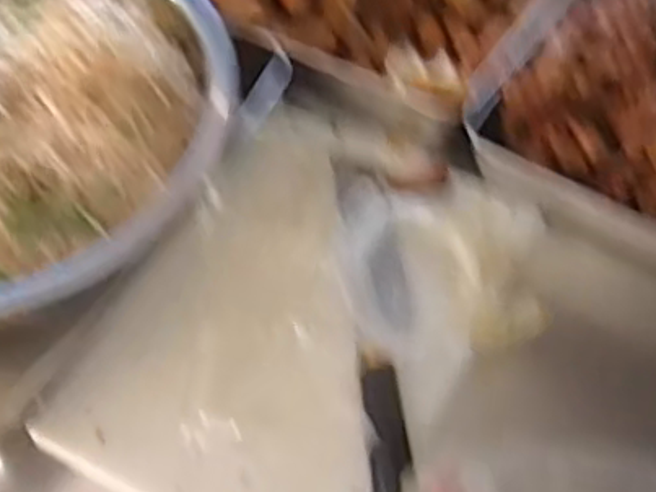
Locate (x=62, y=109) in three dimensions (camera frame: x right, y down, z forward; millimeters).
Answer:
(-186, -95, 628)

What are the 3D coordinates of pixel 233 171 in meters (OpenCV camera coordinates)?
(-0.072, -0.056, 0.687)

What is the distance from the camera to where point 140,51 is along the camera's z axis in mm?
664

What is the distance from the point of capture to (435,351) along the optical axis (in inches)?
24.95

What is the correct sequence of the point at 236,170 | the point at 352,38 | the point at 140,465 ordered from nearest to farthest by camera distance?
the point at 140,465
the point at 236,170
the point at 352,38

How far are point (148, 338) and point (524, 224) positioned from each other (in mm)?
304

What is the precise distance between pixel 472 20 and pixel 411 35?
6.0 centimetres

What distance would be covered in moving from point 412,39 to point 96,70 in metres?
0.33

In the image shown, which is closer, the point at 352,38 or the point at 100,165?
the point at 100,165

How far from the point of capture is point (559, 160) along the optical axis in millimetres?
700

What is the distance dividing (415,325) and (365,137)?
0.692 ft

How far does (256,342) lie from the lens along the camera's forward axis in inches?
24.94

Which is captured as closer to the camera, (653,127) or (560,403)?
(653,127)

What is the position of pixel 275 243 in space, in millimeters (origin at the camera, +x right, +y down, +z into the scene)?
(-38, -2, 660)

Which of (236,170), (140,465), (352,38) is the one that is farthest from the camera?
(352,38)

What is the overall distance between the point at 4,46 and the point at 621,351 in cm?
52.6

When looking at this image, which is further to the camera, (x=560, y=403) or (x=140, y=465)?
(x=560, y=403)

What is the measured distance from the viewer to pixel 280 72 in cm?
74.0

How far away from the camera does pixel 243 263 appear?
25.68 inches

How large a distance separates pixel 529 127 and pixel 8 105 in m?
0.39

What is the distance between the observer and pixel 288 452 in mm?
606

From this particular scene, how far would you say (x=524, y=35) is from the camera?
2.492 feet

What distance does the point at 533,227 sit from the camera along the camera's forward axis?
2.368 ft
